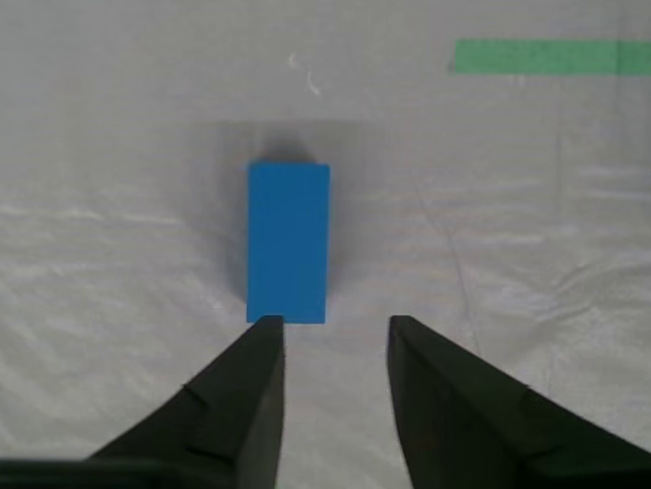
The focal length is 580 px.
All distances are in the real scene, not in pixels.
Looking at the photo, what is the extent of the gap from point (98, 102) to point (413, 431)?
10.54 inches

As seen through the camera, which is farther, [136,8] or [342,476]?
[342,476]

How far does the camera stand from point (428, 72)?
1.020ft

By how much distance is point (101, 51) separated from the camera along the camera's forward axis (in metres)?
0.293

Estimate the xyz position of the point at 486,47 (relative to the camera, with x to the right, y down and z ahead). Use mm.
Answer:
(85, -105, 312)

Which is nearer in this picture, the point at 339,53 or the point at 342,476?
the point at 339,53

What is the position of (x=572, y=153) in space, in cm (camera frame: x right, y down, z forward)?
(13.5, -5.0, 32.4)

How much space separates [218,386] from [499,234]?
0.918ft

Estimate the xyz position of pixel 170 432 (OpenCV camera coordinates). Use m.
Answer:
(-0.017, 0.020, 0.061)

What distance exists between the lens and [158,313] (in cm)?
31.6

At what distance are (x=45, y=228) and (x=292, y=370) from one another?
0.520 feet

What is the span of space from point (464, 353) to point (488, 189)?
251 millimetres

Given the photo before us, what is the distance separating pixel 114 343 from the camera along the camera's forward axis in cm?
31.6

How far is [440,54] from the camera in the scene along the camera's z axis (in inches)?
12.21

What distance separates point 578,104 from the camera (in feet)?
1.052

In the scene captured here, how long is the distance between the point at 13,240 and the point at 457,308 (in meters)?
0.251

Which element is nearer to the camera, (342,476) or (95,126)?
(95,126)

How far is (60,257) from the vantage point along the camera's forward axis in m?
0.305

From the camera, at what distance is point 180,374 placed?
0.323 metres

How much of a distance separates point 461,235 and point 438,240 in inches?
0.52

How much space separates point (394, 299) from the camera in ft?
1.081
